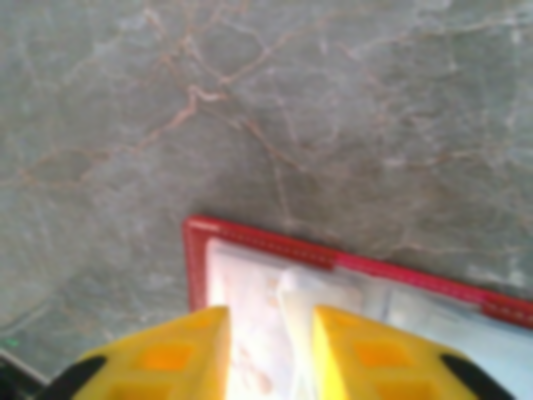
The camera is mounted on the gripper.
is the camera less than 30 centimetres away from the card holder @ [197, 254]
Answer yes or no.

yes

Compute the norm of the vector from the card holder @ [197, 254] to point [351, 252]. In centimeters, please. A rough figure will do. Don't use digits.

six centimetres

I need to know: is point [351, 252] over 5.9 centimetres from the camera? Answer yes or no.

yes

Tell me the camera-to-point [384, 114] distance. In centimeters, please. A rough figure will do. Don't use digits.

nine centimetres

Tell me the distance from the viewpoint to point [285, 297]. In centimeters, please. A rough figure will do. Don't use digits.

eleven centimetres

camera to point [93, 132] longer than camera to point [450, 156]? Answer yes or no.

yes

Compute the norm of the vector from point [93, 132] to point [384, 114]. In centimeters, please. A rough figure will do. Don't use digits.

twelve centimetres

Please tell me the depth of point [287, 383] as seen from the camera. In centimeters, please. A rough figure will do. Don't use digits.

thirteen centimetres

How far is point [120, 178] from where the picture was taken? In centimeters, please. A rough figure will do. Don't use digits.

fourteen centimetres

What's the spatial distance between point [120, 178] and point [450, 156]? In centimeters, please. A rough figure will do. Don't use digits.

twelve centimetres

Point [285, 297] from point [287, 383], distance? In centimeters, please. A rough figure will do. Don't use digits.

four centimetres

